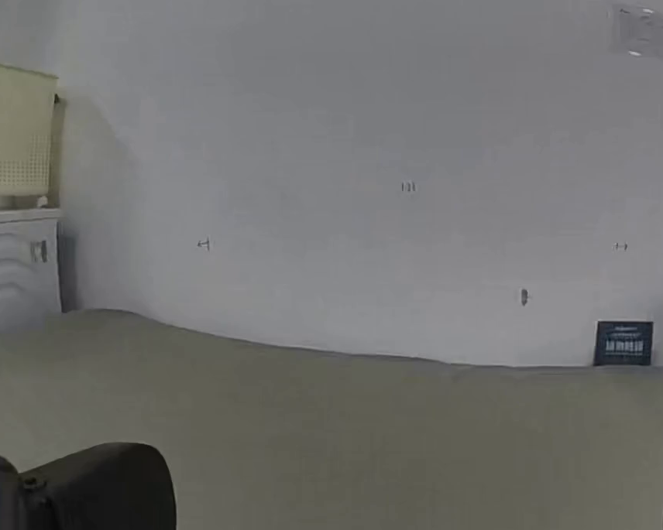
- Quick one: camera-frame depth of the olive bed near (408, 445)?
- Maybe 72.2 centimetres.
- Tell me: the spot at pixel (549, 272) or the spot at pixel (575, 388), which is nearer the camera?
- It looks like the spot at pixel (575, 388) is nearer.
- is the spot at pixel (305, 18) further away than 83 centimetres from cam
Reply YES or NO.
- YES
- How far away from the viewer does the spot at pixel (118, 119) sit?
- It's about 143.5 centimetres away.
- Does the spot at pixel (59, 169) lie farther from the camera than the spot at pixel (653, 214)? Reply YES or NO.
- YES
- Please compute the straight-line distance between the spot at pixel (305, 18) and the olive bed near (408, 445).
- I'd say 116.8 centimetres.
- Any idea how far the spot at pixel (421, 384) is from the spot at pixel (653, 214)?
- I'd say 79.0 centimetres.
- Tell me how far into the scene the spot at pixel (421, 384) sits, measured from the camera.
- The spot at pixel (421, 384) sits about 99.4 centimetres away.
